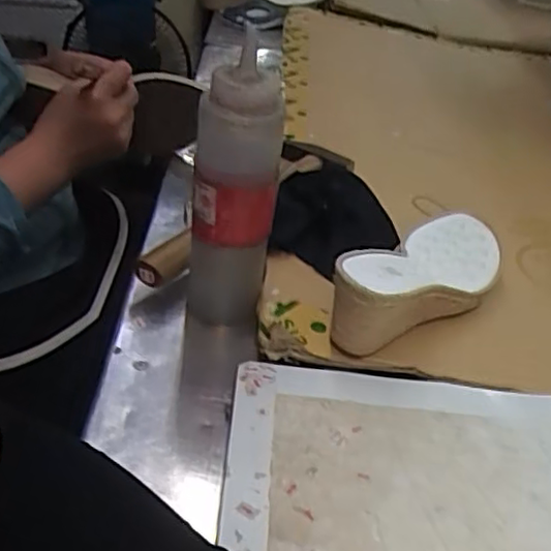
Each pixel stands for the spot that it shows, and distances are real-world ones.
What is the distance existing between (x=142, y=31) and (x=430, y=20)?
27.78 inches

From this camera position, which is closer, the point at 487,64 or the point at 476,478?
the point at 476,478

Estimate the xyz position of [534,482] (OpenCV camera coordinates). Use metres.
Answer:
(0.158, 0.126, 0.416)

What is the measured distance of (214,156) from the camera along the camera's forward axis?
0.447 metres

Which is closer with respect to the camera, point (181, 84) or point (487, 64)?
point (181, 84)

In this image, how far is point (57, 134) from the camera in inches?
24.54

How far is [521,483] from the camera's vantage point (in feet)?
1.362

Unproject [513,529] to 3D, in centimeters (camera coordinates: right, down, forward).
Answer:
(13.4, 14.4, 38.6)

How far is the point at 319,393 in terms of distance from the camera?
1.523ft

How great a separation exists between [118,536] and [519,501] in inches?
9.20

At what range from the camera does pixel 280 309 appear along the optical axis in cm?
52.1

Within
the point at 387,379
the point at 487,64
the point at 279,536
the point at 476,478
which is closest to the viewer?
the point at 279,536

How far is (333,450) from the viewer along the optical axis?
422 mm

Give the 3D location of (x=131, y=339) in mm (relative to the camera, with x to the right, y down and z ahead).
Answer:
(-107, 48, 505)

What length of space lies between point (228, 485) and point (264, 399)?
0.077 m

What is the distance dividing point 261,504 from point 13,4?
1.216 metres

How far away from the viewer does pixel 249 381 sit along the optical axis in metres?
0.461

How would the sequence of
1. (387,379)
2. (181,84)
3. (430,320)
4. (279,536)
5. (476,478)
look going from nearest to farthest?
(279,536), (476,478), (387,379), (430,320), (181,84)

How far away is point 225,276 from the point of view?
21.38 inches

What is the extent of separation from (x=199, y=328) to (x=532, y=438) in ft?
0.827

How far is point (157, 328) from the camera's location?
525 millimetres

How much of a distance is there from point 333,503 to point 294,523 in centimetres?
2.8
